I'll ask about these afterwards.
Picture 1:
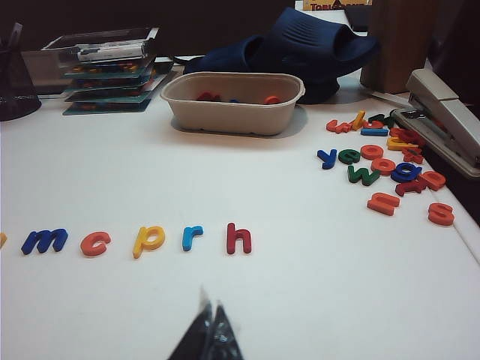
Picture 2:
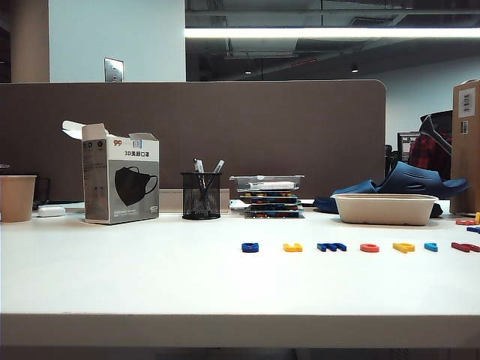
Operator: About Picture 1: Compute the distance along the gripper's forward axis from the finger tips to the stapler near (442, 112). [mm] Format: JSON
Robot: {"estimate_mm": 298}
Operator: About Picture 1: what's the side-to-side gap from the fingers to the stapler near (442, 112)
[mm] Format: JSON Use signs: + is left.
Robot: {"left_mm": -219}
